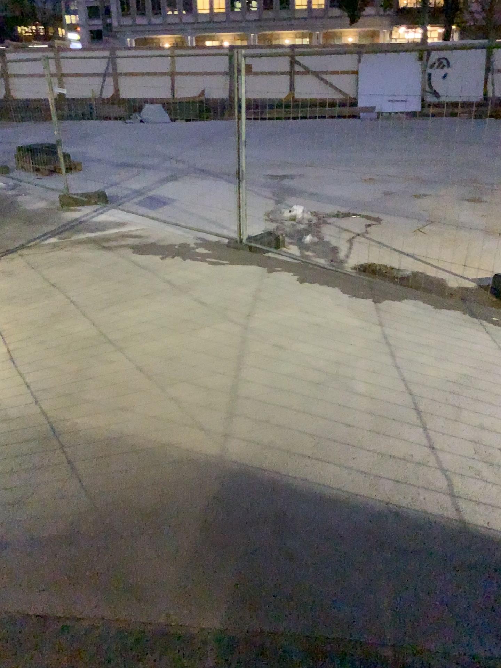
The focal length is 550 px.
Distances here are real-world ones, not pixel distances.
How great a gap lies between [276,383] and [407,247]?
79.9 inches

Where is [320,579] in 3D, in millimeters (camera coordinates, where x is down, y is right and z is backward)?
(798, 226, -1748)

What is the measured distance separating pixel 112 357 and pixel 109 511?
1.47 meters

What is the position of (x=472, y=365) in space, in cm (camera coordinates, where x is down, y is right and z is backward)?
(22, 126, -313)

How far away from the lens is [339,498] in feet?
6.97

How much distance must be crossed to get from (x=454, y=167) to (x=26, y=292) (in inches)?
139

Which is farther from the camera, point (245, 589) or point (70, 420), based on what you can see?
point (70, 420)

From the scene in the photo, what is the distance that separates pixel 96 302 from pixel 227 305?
1.05 m

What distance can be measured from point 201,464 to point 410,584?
97cm

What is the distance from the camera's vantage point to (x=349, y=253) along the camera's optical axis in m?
4.86

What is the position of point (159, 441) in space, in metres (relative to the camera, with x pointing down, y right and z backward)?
(0.52, -0.41, -2.53)

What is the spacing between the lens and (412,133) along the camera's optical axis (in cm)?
411

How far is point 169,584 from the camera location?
1735 millimetres

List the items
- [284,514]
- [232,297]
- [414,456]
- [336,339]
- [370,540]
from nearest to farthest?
1. [370,540]
2. [284,514]
3. [414,456]
4. [336,339]
5. [232,297]

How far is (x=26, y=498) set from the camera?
7.07 feet

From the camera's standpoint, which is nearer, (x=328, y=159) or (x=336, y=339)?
(x=336, y=339)

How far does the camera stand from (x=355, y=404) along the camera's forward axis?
9.17 feet

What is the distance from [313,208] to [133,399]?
9.15ft

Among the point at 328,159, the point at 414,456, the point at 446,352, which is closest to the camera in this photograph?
the point at 414,456

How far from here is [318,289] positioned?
179 inches

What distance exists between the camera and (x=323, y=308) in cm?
414

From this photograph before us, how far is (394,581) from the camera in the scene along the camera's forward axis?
5.68 feet

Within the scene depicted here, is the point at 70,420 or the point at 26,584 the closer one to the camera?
the point at 26,584
